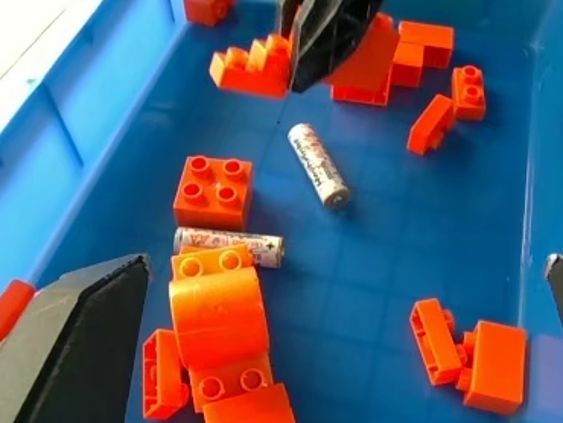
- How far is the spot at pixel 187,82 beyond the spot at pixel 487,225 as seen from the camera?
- 0.057 m
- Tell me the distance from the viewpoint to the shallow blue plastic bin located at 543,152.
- 0.260 m
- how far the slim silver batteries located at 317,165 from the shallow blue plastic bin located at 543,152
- 0.099 m
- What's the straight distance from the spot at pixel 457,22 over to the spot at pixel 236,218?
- 0.175 m
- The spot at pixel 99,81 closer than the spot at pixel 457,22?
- Yes
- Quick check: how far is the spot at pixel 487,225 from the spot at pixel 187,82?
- 0.165 m
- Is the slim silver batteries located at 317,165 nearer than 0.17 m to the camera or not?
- No
